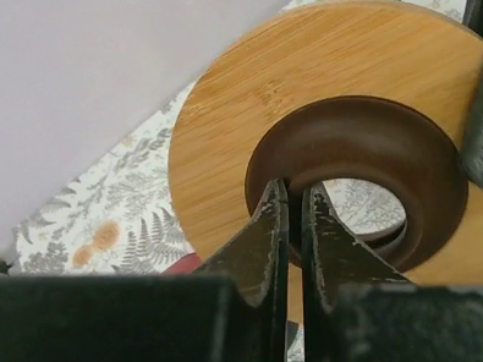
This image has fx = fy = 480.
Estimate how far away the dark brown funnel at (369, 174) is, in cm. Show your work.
True span ≈ 6.3 cm
Opposite edges: (266, 134), (464, 212)
Apparent span = √((464 - 266)² + (212 - 134)²) = 213 px
Distance from the camera = focal length · true span / apparent span = 480 · 6.3 / 213 = 14.2 cm
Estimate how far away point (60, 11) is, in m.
0.551
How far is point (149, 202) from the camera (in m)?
0.626
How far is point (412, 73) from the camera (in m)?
0.129
